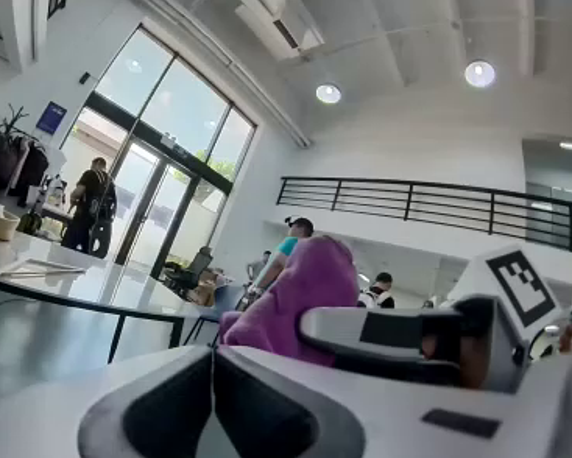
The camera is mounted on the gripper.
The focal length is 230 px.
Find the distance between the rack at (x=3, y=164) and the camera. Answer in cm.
130.8 centimeters
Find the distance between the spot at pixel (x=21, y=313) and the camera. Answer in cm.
120.4 centimeters
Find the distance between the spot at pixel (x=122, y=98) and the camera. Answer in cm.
316.9 centimeters
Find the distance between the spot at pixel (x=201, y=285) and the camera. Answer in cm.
413.4 centimeters
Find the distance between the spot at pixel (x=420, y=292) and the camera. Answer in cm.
480.2 centimeters
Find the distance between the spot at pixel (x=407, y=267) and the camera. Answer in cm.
501.6 centimeters
